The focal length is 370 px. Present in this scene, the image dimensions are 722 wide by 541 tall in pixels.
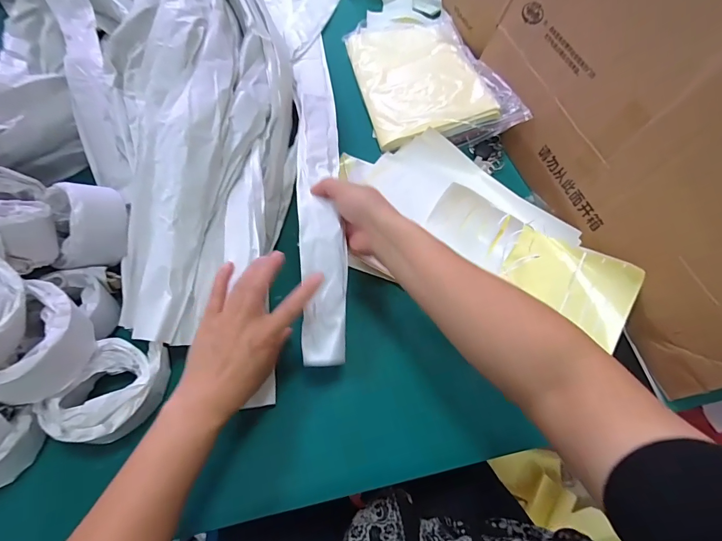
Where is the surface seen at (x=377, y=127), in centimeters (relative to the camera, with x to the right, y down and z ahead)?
(2.7, -23.0, 59.9)

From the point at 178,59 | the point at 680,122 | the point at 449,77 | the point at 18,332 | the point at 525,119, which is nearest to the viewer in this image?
the point at 18,332

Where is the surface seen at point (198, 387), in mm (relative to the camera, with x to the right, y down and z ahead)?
(-136, 99, 317)

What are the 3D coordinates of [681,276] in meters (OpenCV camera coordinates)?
(0.353, 0.006, 0.397)

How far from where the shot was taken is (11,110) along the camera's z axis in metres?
0.454

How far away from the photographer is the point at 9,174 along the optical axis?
455mm

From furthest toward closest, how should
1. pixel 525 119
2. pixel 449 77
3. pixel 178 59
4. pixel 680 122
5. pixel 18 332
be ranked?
pixel 449 77
pixel 525 119
pixel 178 59
pixel 680 122
pixel 18 332

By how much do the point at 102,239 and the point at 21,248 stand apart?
69 millimetres

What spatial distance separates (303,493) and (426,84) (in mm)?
614

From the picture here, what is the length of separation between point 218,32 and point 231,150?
0.196 m

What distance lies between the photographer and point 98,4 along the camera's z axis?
0.605m

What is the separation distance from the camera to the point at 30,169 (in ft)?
1.636

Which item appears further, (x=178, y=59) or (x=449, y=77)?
(x=449, y=77)

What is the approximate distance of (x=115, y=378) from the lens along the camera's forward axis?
414 mm

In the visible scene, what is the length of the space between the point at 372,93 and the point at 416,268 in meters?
0.407

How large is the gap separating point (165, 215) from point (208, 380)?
7.31 inches

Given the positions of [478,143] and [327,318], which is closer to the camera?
[327,318]

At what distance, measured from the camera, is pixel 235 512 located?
13.90 inches

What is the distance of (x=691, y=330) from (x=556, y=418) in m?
0.260

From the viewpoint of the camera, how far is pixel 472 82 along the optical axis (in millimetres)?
605

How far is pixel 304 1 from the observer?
76.9 cm

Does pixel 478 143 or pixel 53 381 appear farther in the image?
pixel 478 143

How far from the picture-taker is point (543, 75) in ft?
1.742
